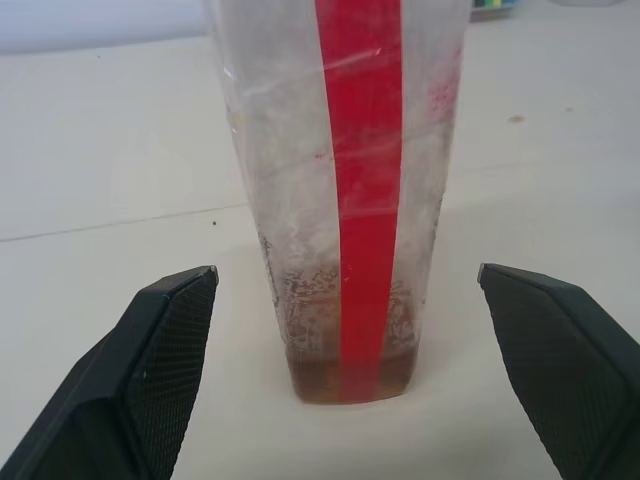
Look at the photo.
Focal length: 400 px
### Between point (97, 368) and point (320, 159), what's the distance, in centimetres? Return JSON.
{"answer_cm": 5.7}

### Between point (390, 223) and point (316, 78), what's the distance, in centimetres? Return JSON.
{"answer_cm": 3.8}

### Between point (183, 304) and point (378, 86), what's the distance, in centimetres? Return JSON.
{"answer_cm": 5.8}

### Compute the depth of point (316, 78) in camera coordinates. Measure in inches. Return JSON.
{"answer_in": 3.0}

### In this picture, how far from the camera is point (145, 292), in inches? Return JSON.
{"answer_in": 3.0}

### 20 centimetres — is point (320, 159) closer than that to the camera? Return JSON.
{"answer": true}

